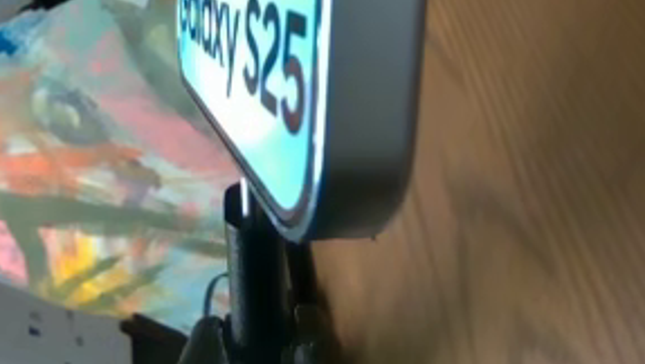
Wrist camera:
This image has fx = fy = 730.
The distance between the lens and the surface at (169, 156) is 111 cm.
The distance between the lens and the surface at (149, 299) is 135 cm.
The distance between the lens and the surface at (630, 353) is 34 cm.
